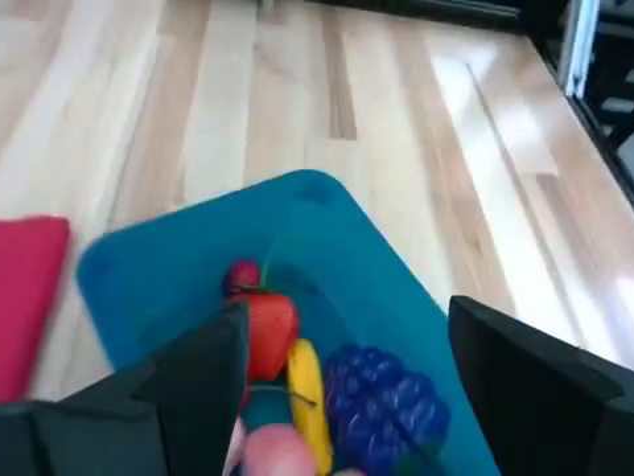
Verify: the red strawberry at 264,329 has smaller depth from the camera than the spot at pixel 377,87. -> yes
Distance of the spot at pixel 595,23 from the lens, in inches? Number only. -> 17.6
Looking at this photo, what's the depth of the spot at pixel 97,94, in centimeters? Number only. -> 32.3
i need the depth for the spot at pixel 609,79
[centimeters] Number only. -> 56.1
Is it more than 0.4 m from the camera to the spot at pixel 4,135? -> no
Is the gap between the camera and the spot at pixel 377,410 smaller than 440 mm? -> yes
